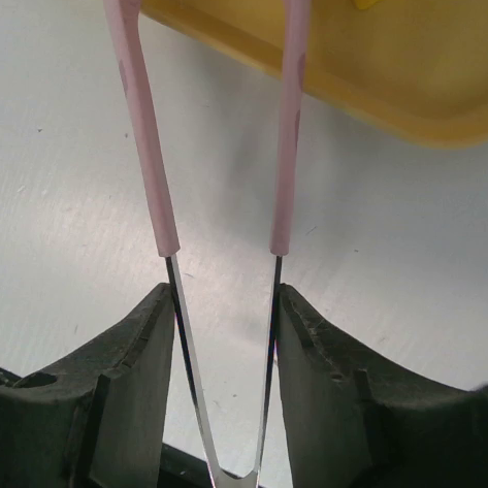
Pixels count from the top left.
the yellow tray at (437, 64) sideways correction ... right: 8 centimetres
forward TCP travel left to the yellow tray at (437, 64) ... 7 centimetres
